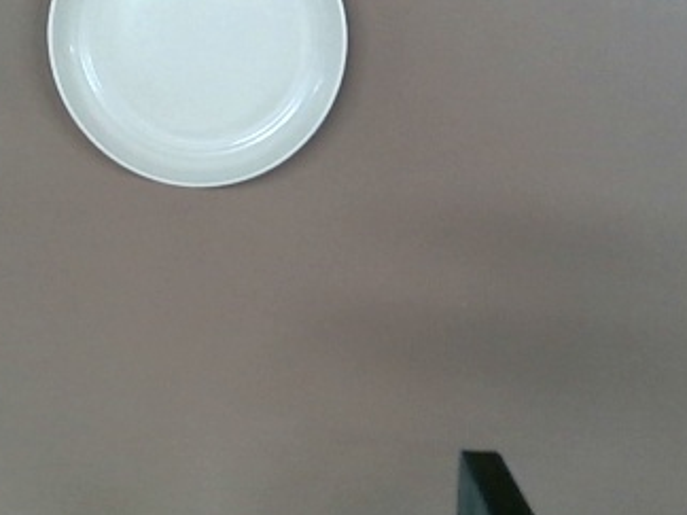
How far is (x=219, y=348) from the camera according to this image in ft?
2.065

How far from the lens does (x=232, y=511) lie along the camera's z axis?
675 millimetres

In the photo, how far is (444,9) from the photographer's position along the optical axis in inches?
22.17

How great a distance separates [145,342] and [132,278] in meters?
0.052

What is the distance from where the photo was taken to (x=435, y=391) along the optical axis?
0.656 metres

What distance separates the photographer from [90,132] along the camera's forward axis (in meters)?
0.546

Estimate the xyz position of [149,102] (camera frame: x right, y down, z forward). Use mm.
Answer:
(-136, -108, 559)

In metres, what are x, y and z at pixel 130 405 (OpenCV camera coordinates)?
(-0.165, 0.114, 0.638)

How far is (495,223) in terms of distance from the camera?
0.617m

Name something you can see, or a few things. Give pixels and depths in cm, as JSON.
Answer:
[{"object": "beige plate", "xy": [198, 37], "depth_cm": 54.8}]

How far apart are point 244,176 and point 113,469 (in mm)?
264

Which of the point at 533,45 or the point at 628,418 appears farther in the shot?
the point at 628,418

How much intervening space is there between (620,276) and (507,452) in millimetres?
165

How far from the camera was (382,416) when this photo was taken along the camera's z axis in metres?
0.659

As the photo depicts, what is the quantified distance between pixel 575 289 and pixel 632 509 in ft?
0.659

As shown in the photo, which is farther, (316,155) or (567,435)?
(567,435)

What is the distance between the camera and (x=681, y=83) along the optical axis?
1.957 feet

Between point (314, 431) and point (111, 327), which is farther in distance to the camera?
point (314, 431)
